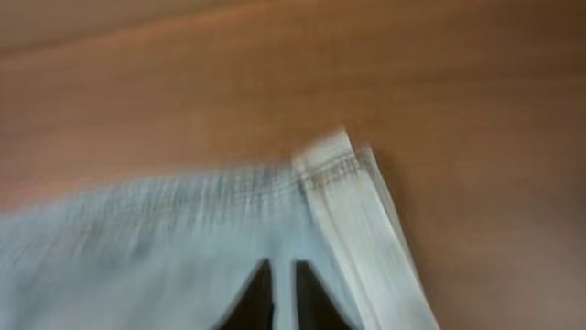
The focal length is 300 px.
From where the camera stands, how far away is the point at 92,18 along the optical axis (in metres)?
0.255

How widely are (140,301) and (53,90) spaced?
0.659ft

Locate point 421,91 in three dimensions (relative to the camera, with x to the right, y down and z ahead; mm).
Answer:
(89, -49, 201)

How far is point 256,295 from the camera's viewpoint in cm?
6.7

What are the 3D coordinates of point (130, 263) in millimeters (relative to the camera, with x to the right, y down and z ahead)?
(-106, 66, 195)

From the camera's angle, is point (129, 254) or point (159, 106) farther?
point (159, 106)

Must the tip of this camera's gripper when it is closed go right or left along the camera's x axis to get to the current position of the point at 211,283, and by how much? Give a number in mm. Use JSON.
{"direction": "left", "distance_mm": 48}

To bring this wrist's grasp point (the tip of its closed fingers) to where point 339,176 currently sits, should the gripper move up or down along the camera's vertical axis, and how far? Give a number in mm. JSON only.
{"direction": "up", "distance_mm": 27}

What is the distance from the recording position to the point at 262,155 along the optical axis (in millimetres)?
205

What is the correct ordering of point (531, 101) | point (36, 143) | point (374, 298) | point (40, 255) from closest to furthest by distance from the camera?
point (374, 298) < point (531, 101) < point (40, 255) < point (36, 143)

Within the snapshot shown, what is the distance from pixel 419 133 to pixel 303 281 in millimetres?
151

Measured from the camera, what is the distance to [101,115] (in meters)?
0.240

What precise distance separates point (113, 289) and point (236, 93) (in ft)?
0.515

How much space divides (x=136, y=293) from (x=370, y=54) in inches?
8.96

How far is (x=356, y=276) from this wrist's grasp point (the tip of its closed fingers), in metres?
0.090

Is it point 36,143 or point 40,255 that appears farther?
point 36,143

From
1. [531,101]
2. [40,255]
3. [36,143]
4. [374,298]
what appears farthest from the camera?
[36,143]

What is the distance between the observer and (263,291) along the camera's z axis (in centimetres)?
7.0

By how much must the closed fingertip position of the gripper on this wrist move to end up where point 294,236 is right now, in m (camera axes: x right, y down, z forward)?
(0.003, 0.010, 0.089)

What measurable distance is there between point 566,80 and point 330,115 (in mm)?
151

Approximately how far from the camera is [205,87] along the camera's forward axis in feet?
0.758

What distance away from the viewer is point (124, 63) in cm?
25.3

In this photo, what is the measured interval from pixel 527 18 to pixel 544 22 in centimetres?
1.0

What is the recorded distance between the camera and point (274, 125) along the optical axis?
211mm

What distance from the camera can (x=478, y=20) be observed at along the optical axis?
0.694 ft

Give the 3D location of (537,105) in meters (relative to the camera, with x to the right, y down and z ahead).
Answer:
(0.156, -0.037, 0.186)
